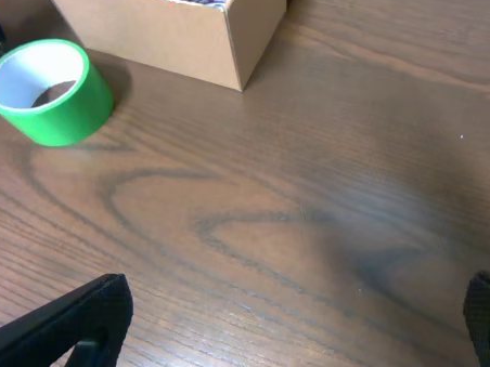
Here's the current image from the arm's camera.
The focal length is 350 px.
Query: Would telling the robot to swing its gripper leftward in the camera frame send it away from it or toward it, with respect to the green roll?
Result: Toward it.
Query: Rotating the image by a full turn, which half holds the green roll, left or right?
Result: Left.
